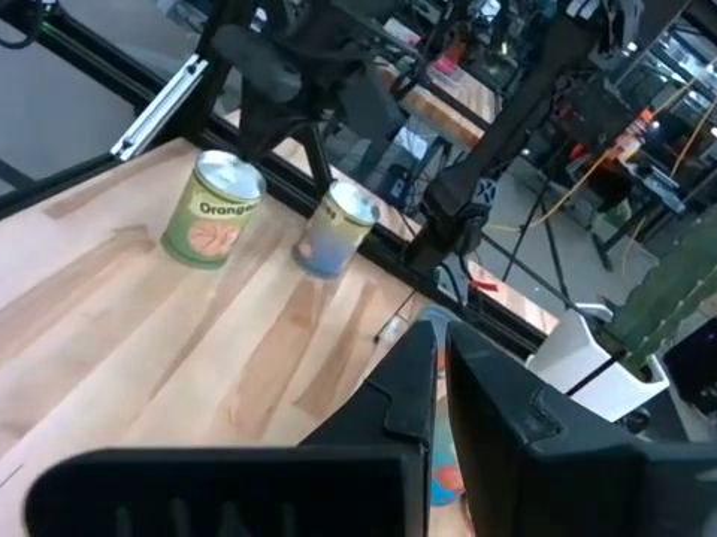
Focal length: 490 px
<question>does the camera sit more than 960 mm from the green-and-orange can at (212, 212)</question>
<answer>No</answer>
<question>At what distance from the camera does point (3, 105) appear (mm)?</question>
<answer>About 1712 mm from the camera.</answer>
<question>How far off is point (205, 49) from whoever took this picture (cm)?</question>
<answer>Estimated at 59.5 cm.</answer>
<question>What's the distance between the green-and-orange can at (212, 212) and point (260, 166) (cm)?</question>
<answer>It's about 23.2 cm.</answer>
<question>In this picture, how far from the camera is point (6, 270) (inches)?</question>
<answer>Looks like 15.5 in.</answer>
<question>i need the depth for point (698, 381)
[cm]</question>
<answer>Its depth is about 311.3 cm.</answer>
